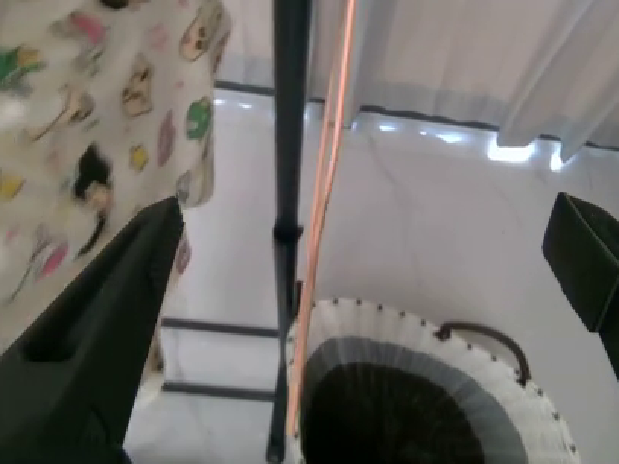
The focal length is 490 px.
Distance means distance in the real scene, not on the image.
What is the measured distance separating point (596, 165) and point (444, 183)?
477mm

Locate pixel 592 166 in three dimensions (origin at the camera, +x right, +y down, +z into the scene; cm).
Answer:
(83.3, -19.4, 140.4)

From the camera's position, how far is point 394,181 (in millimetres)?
1350

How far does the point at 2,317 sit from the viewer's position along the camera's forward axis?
12.51 inches

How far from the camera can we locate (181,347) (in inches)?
44.87

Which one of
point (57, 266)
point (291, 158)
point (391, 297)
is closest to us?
point (57, 266)

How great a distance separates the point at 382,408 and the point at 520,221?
642 millimetres

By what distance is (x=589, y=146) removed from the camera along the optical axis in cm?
142.3

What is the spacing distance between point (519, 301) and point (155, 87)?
108.4 cm

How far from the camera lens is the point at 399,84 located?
4.386 feet

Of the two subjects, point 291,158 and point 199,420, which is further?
point 199,420

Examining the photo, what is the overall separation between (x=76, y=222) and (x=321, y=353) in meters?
0.61

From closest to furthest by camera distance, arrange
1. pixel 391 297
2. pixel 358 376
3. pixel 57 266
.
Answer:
pixel 57 266, pixel 358 376, pixel 391 297

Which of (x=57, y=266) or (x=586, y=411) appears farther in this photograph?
(x=586, y=411)

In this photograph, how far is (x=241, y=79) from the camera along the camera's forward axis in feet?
4.61

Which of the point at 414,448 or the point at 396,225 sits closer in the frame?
the point at 414,448

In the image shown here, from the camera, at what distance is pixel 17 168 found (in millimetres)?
309

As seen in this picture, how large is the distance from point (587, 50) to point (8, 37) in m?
1.20

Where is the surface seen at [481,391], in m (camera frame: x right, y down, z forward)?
(0.295, 0.274, 0.836)

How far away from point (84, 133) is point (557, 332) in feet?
3.92

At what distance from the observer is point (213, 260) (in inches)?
48.44

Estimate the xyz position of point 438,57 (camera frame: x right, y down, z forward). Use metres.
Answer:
(0.333, -0.453, 1.243)

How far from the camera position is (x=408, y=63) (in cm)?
127.0
